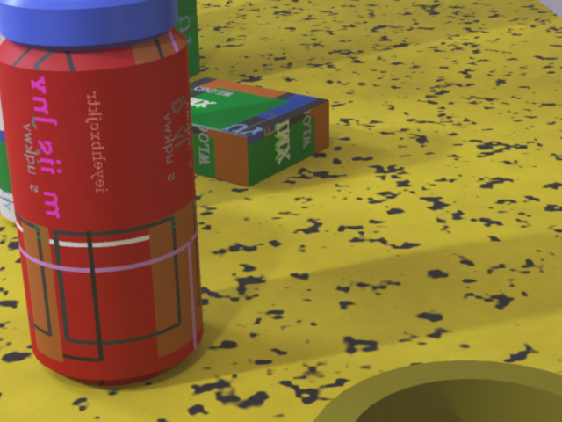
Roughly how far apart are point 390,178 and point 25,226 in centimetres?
23.9

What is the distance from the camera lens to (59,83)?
0.325 metres

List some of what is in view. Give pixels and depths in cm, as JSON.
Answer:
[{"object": "box", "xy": [253, 130], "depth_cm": 53.7}, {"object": "jar", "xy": [102, 184], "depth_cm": 33.8}]

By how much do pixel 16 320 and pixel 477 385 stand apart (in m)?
0.184

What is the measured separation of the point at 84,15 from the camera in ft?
1.049

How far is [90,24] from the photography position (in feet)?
1.053

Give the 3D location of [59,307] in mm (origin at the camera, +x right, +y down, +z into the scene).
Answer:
(-73, 32, 357)

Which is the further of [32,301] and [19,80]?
[32,301]

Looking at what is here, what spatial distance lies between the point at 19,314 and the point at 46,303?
0.067m

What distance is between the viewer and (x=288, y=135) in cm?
55.9

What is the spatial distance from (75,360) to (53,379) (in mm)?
19

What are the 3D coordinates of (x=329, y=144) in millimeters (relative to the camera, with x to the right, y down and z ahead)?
(27, -36, 597)

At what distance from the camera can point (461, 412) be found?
13.05 inches

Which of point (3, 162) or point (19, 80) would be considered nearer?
point (19, 80)

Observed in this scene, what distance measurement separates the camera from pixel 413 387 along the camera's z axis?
12.75 inches

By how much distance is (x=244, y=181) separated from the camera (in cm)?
54.0

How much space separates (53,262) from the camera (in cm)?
35.1
